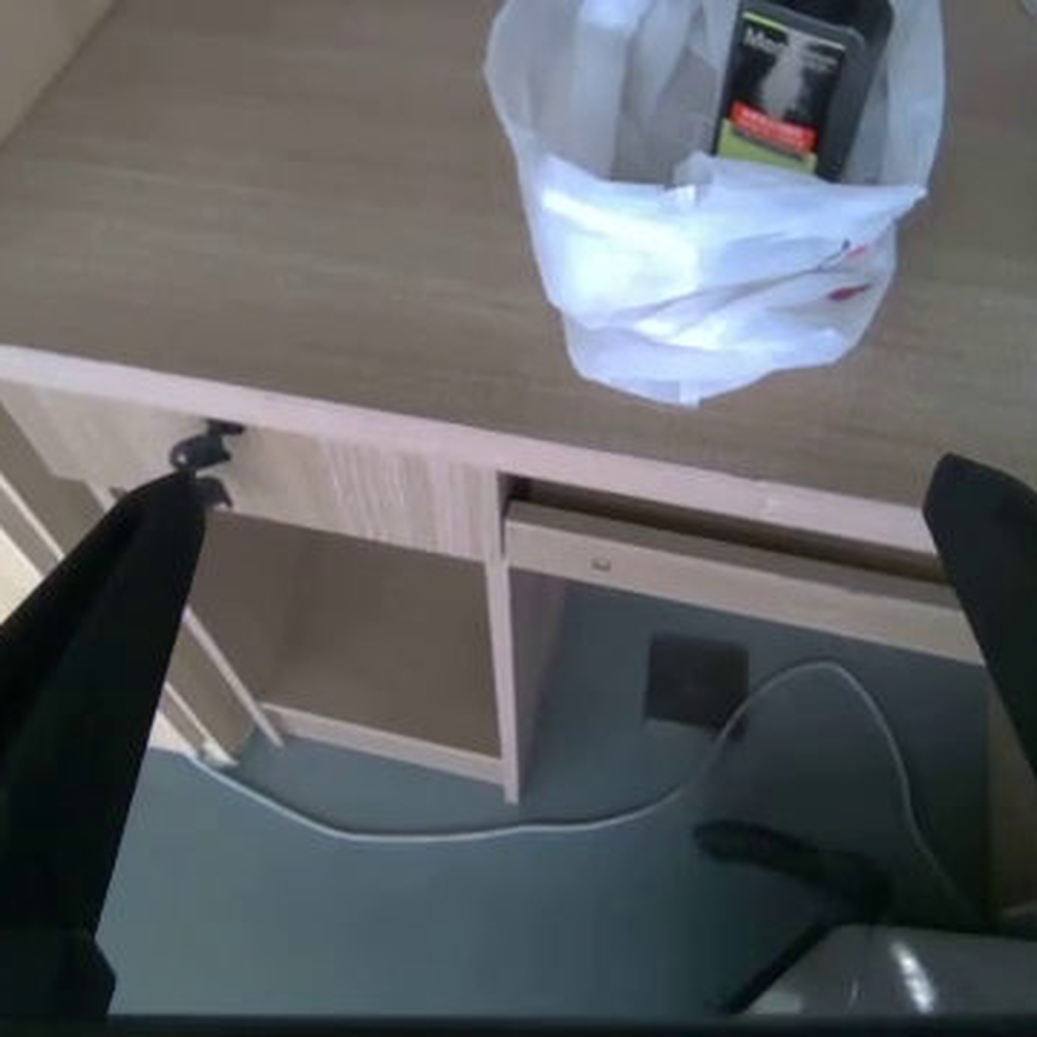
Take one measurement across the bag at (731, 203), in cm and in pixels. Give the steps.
Physical span ~ 15.1 cm
Opposite edges: (525, 203), (914, 203)
Apparent span = 914 - 525 = 389 px
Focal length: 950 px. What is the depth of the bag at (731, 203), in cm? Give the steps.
Depth = focal length * physical span / apparent span = 950 * 15.1 / 389 = 36.9 cm
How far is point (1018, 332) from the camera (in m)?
0.411
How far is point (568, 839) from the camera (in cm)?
97.7
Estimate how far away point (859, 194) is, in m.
0.355
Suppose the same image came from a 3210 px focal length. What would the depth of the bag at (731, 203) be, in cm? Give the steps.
Depth = focal length * physical span / apparent span = 3210 * 15.1 / 389 = 124.6 cm
